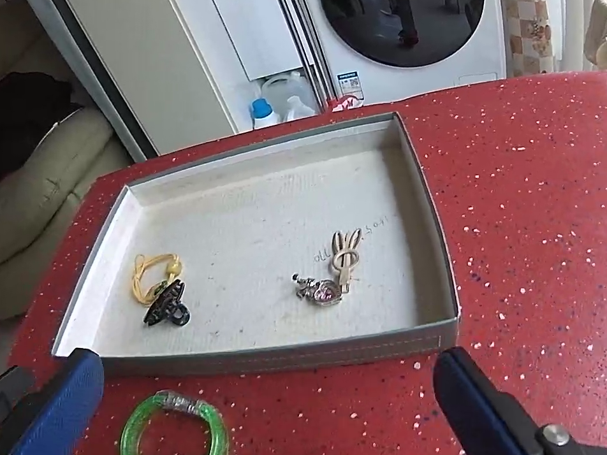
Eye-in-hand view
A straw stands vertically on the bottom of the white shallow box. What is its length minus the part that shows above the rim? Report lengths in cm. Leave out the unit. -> 3.2
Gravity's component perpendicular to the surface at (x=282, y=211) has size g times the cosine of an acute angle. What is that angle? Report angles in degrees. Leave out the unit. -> 2
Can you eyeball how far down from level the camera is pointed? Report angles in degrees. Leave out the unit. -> 43
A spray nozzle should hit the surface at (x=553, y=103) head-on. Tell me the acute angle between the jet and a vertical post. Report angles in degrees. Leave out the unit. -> 0
